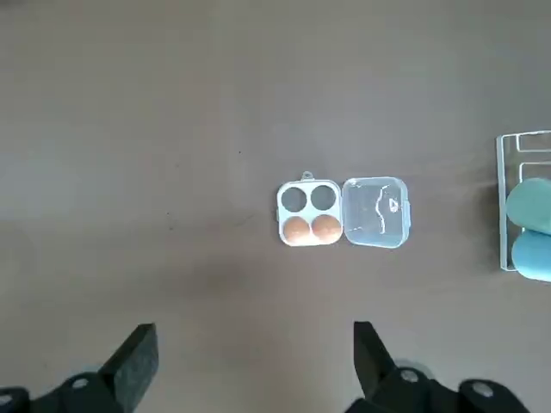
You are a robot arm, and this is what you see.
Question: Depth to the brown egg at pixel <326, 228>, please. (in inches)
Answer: 20.6 in

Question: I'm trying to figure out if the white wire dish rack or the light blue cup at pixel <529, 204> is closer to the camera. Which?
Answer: the light blue cup

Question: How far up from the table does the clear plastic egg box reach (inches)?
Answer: 4.1 in

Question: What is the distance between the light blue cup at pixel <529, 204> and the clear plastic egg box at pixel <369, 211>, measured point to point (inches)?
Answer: 8.2 in

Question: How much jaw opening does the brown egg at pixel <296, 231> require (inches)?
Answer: 1.6 in

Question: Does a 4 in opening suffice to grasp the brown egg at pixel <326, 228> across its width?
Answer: yep

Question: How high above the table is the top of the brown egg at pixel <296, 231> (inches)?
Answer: 1.8 in

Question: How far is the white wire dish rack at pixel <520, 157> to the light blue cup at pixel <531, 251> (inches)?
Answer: 7.1 in

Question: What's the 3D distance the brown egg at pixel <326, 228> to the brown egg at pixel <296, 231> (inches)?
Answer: 1.9 in

